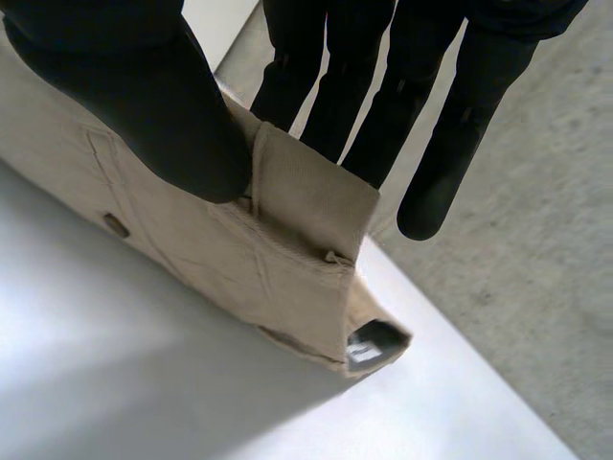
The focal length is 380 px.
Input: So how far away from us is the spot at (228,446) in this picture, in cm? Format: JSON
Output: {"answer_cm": 20.9}
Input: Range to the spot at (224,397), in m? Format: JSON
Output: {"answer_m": 0.232}
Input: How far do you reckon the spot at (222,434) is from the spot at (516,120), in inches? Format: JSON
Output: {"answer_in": 24.2}
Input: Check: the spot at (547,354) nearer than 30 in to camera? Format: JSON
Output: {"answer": true}
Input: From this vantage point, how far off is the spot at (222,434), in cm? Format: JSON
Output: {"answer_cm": 21.2}
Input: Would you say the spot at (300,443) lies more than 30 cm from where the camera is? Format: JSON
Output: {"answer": false}
